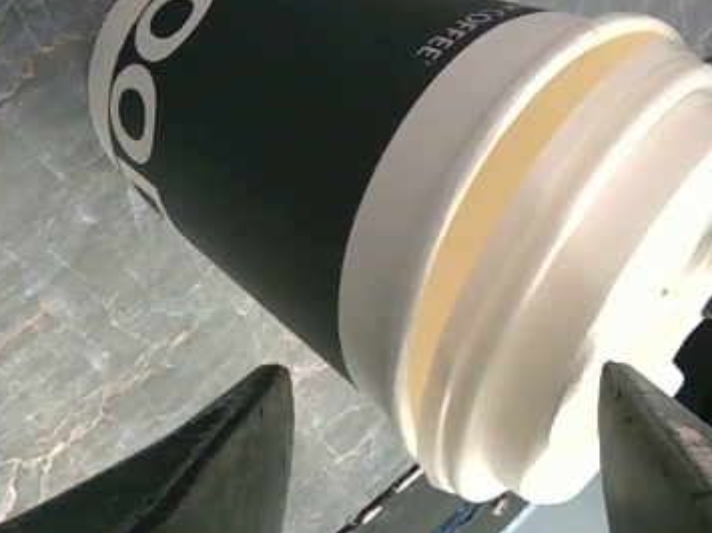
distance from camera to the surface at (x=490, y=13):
14 centimetres
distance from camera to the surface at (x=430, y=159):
12 centimetres
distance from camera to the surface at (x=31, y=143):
19 centimetres
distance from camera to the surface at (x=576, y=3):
32 centimetres
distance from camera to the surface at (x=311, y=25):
16 centimetres
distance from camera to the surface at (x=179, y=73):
17 centimetres
